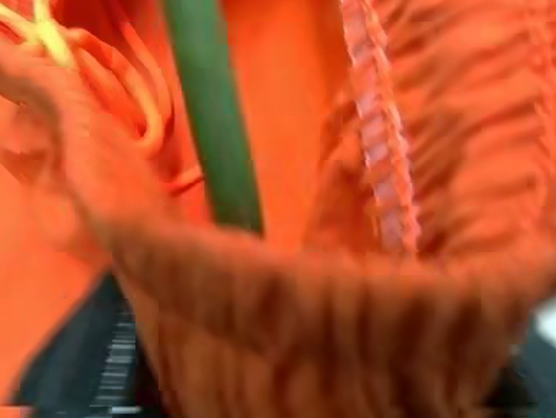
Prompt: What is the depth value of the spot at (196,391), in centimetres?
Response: 6

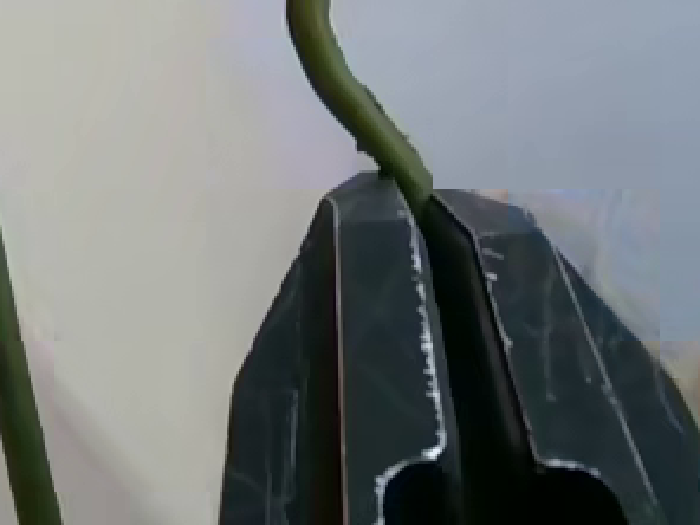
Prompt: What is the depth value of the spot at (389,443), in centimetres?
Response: 6

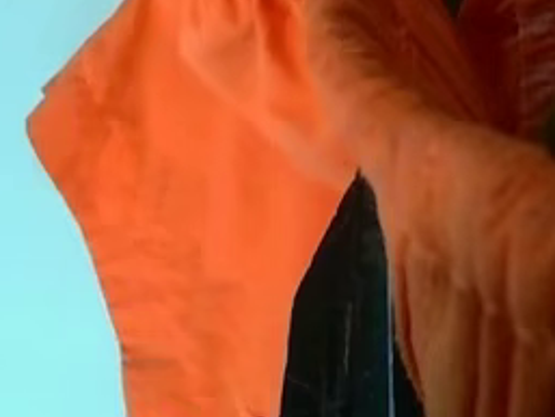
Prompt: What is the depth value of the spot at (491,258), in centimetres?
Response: 8

